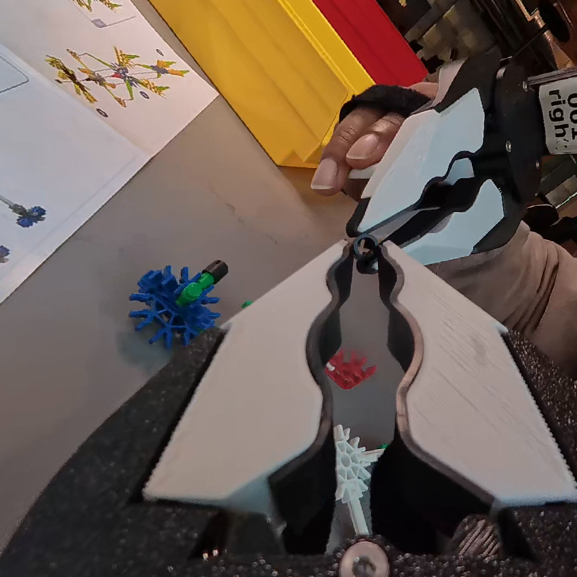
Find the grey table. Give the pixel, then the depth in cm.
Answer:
(20,420), 16.2 cm

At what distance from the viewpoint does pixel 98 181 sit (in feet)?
0.84

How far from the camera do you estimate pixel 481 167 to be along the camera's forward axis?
0.706 feet

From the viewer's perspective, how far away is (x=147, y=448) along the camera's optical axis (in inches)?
3.00

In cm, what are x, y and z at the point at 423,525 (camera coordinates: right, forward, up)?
(7.4, 22.0, -12.6)

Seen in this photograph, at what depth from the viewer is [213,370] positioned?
9.0 centimetres

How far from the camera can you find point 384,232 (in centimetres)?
17.6

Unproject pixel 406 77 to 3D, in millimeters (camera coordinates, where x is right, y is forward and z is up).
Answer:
(229, 781, 389)

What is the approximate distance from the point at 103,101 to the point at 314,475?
0.30 m

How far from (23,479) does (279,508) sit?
0.12 m

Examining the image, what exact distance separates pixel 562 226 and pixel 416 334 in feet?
7.22

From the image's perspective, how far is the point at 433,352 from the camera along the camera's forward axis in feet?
0.28

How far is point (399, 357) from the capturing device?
0.349 feet

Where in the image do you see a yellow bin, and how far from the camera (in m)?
(235, 25), 0.421 m

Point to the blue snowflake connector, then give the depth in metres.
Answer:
(172, 304), 0.207 metres

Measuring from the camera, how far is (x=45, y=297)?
0.639 ft

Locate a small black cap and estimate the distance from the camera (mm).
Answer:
[365,255], 141 mm
